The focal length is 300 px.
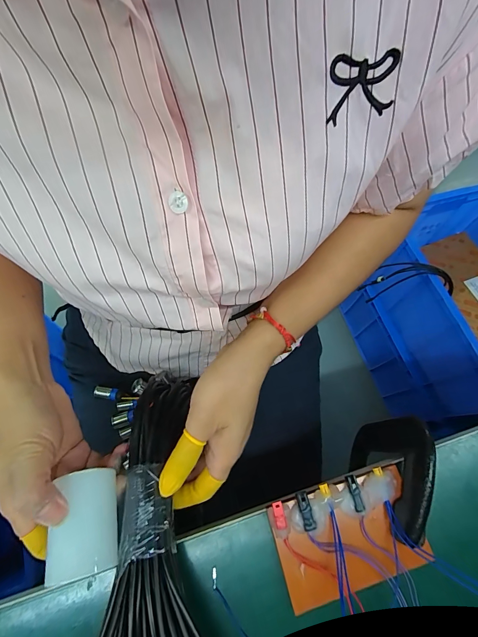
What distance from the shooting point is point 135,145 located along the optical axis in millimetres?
167

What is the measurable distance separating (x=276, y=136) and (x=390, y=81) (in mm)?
62

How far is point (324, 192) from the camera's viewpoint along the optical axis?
18.8cm

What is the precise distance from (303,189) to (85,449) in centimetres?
29.6

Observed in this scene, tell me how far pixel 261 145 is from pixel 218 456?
0.727 ft

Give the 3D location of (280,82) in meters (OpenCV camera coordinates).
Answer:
(0.021, -0.118, 0.153)

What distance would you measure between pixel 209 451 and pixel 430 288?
26.78 inches

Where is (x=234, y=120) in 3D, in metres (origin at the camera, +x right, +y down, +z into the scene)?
(-0.002, -0.103, 0.159)

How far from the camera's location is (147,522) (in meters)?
0.23

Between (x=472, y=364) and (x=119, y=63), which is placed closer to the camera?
(x=119, y=63)

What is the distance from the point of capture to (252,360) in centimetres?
25.1

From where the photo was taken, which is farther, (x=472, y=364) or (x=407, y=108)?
(x=472, y=364)

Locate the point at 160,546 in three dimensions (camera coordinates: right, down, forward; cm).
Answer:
(-5.7, 16.4, 21.9)

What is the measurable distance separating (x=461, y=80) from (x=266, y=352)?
0.21 meters

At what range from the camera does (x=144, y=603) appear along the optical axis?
0.20 m

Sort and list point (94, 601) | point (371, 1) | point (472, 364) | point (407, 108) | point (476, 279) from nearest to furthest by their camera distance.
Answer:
point (371, 1) → point (407, 108) → point (94, 601) → point (472, 364) → point (476, 279)

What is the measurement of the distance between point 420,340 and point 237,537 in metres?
0.73

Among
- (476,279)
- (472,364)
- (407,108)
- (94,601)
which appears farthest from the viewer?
(476,279)

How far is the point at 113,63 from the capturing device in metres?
0.14

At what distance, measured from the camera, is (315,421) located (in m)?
0.44

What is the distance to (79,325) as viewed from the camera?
0.42m

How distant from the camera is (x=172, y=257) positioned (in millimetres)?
199

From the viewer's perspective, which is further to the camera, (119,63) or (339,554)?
(339,554)
